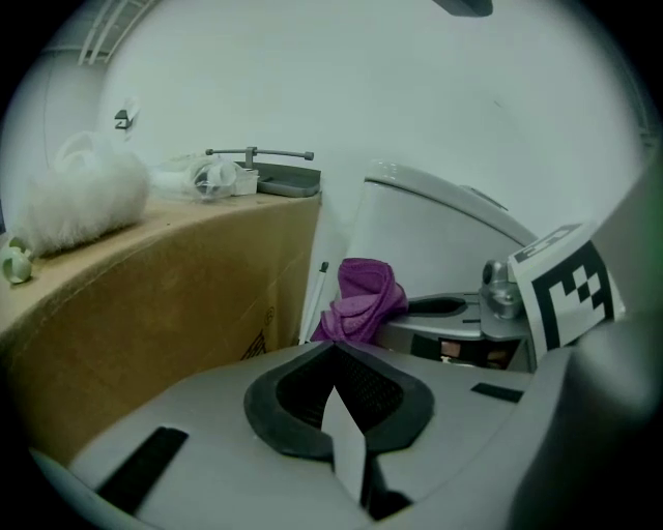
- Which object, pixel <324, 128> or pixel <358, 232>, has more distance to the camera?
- pixel <324, 128>
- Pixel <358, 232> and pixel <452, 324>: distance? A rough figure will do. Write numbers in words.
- six inches
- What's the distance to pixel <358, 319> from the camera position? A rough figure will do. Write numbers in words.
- five inches
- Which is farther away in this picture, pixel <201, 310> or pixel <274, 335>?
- pixel <274, 335>
